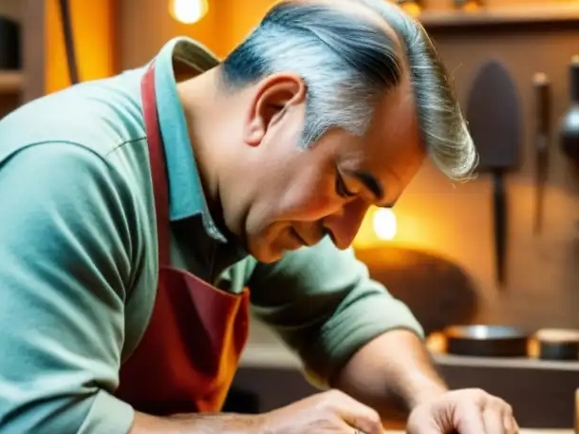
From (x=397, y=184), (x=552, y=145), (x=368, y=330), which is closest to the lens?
(x=397, y=184)

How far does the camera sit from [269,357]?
2.85 meters

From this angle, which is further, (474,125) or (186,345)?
(474,125)

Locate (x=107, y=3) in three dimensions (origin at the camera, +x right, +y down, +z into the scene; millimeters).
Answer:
(-532, -624, 3304)

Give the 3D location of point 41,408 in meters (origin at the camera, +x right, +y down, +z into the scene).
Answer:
(-0.26, 0.20, 1.15)

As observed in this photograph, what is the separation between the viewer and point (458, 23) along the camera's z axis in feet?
9.93

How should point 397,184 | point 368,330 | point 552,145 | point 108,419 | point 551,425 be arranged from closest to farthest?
point 108,419
point 397,184
point 368,330
point 551,425
point 552,145

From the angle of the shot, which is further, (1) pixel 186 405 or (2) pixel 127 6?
(2) pixel 127 6

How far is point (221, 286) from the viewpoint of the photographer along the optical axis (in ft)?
5.46

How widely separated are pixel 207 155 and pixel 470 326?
1656 millimetres

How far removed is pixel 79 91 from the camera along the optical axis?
1446 millimetres

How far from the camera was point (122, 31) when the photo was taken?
335 cm

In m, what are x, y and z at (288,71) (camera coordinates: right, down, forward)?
(0.00, -0.18, 1.37)

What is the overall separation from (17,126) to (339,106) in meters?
0.38

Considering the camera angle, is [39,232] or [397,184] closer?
[39,232]

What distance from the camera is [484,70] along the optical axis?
10.1 ft

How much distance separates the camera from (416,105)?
1389mm

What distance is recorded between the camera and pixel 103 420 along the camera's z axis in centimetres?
118

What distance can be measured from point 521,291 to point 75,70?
1358mm

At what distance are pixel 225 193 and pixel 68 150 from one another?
0.28m

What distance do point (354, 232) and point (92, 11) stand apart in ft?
6.30

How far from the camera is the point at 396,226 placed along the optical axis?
3.15 meters

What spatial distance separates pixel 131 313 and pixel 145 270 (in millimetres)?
58
